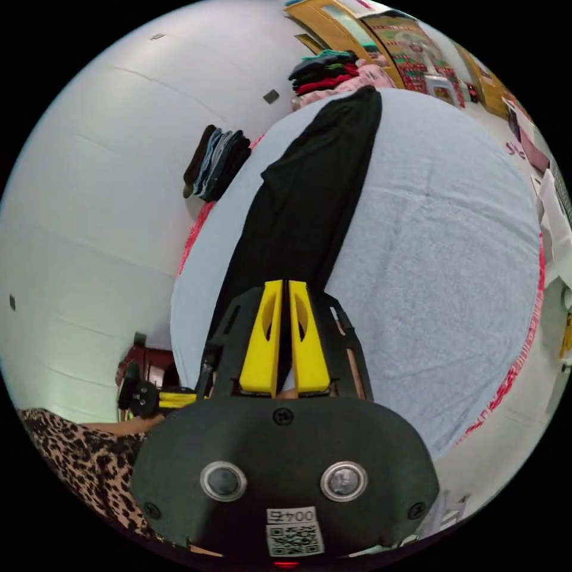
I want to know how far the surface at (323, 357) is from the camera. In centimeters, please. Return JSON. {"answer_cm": 7}
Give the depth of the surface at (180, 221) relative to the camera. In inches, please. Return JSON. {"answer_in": 42}
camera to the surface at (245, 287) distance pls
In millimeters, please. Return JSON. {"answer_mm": 391}
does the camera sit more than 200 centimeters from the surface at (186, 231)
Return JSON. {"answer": false}
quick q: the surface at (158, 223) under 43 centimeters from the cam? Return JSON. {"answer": false}
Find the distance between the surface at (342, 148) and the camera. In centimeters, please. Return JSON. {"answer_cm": 31}
